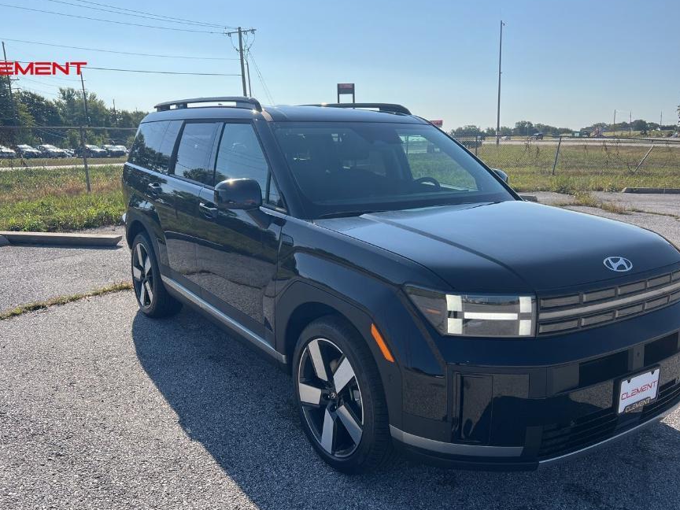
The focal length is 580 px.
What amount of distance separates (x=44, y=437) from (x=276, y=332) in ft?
4.84

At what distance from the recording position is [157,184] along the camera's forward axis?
497 centimetres

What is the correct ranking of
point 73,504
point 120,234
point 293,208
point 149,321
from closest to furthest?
point 73,504 < point 293,208 < point 149,321 < point 120,234

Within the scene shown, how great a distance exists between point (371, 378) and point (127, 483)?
1.36 m

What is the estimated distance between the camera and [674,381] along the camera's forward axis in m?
2.83

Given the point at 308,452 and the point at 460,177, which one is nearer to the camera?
the point at 308,452

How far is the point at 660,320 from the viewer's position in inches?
107

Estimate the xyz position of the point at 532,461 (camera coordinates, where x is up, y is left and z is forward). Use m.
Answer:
(-0.86, -0.80, 2.40)

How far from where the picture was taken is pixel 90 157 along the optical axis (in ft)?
172

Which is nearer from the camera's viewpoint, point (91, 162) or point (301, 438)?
point (301, 438)

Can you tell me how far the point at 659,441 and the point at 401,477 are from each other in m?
1.51

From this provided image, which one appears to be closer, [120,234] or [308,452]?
[308,452]

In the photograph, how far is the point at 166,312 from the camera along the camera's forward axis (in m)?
5.35

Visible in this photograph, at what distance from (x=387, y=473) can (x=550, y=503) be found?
806 millimetres

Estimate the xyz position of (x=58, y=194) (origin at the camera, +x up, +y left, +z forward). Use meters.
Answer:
(1.43, 6.68, 13.99)

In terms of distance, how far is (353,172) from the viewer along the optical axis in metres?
3.70

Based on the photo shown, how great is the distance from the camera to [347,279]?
2.76m

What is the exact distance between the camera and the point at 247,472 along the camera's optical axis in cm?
303

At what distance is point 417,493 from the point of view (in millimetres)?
2841

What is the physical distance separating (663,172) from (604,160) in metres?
10.1

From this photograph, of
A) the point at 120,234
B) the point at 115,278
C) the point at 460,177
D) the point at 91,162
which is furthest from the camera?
the point at 91,162

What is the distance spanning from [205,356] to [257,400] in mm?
924

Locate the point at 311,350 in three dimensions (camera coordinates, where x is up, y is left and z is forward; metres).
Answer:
(-0.51, 0.15, 3.08)
